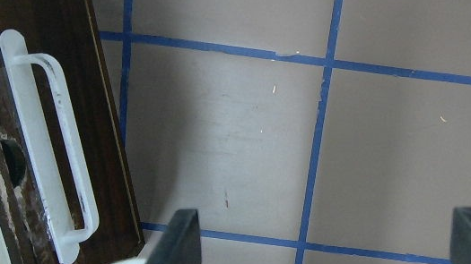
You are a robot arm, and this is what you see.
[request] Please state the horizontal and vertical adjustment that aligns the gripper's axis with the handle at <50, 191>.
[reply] 0.221 m left / 0.064 m down
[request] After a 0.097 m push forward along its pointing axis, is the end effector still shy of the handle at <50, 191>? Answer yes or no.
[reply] Yes
